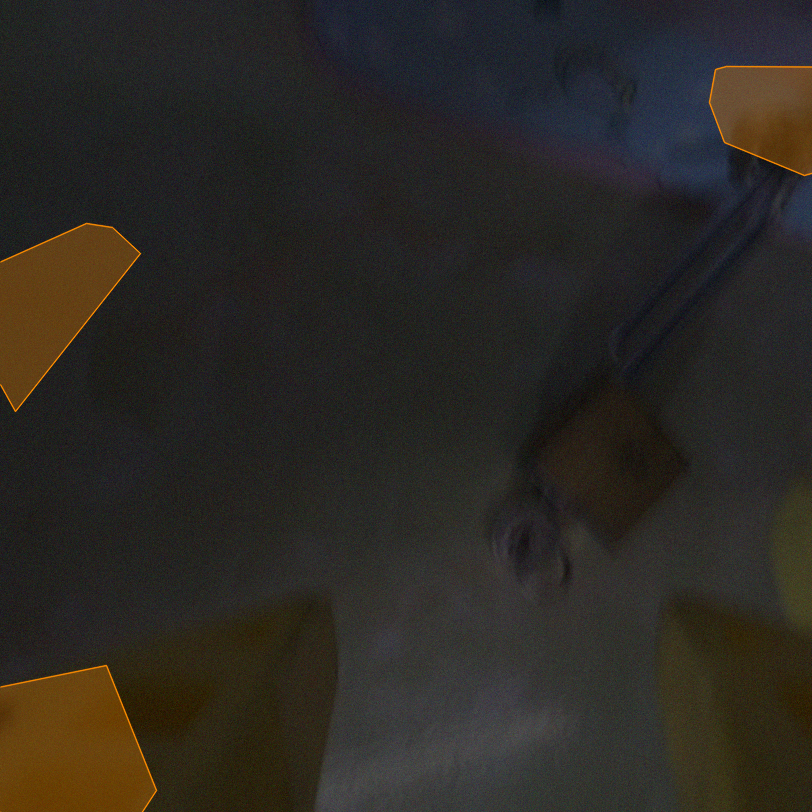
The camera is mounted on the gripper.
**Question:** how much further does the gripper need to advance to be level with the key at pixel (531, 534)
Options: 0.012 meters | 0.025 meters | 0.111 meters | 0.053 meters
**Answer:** 0.053 meters

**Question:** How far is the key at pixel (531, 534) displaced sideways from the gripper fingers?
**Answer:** Right: 0.007 meters.

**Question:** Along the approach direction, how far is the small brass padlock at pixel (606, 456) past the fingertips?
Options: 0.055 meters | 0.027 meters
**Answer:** 0.055 meters

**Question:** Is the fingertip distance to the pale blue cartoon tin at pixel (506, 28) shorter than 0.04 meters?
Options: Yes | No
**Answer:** No

